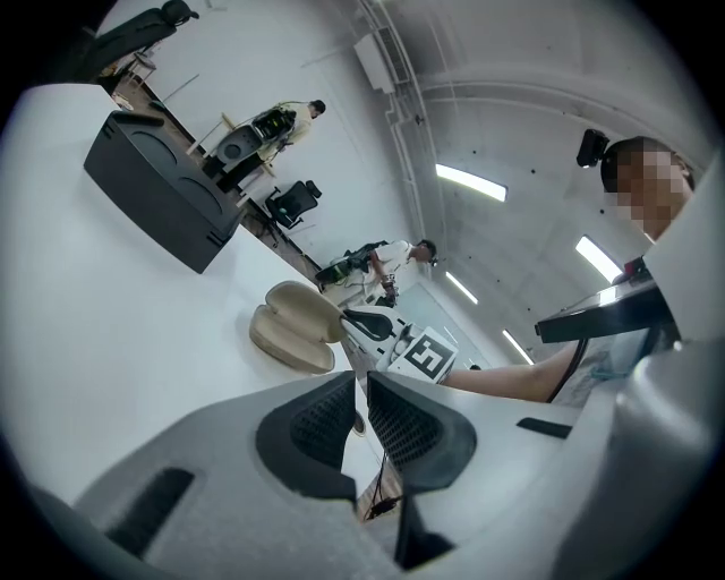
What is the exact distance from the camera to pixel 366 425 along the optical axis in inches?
12.83

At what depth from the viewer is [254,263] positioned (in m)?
0.34

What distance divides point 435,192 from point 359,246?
2177 millimetres

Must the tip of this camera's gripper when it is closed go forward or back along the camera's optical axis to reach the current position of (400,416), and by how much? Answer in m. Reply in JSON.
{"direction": "back", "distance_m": 0.038}

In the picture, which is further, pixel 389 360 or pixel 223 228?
pixel 389 360

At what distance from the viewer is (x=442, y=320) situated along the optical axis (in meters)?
4.79

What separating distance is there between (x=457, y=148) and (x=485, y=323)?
4520 millimetres

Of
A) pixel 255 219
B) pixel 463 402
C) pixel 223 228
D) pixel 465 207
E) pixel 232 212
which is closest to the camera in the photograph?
pixel 463 402

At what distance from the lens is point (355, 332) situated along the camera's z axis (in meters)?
0.28

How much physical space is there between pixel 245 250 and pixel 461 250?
5.14 m

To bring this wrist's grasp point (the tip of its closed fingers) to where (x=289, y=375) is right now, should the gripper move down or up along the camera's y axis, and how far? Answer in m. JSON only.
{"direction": "down", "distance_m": 0.083}

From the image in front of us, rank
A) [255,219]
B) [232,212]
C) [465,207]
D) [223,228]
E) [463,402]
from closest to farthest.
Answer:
1. [463,402]
2. [223,228]
3. [232,212]
4. [255,219]
5. [465,207]

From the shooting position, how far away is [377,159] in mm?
2882

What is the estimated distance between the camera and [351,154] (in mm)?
2649

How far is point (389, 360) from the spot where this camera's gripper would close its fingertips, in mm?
152

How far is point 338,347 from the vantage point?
0.51m

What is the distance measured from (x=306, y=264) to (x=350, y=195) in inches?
66.17

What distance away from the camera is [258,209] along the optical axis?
2.57 m

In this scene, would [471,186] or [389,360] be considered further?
[471,186]

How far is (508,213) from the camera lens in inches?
92.09

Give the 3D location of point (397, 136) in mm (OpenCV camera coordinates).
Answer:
(570, -2521, 2255)

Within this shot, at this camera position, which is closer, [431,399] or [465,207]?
[431,399]

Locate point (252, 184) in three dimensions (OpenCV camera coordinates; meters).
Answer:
(-1.810, -1.712, 2.260)

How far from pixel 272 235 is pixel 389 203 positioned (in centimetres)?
259.3

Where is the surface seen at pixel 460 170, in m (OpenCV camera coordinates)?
(1.343, -1.622, 1.886)

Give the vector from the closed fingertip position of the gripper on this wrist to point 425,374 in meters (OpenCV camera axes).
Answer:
(0.071, 0.056, 0.086)

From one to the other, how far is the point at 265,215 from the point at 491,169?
12.826 feet
